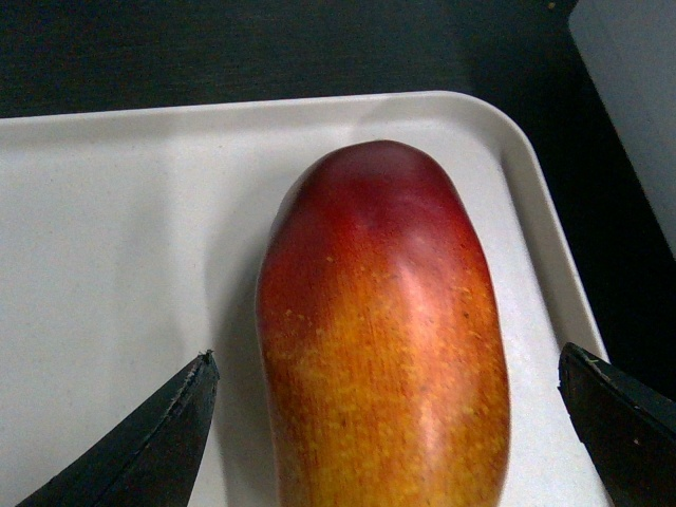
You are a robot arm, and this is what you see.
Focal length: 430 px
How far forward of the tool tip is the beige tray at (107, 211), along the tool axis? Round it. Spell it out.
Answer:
seven centimetres
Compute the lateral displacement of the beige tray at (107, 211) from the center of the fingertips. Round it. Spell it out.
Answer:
left by ten centimetres
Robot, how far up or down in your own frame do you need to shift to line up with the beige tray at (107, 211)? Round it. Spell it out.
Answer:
up by one centimetre
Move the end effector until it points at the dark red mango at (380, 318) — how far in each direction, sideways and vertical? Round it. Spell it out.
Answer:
left by zero centimetres, up by two centimetres
